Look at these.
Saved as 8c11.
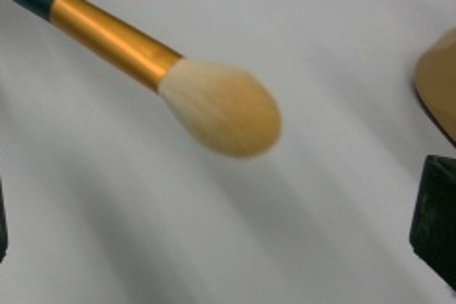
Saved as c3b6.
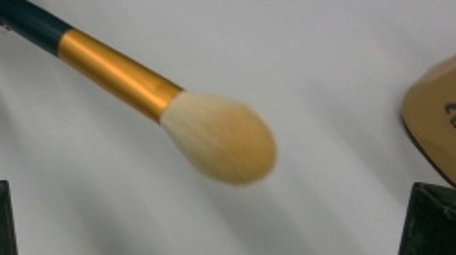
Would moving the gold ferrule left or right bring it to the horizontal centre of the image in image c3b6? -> right
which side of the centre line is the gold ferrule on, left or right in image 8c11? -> left
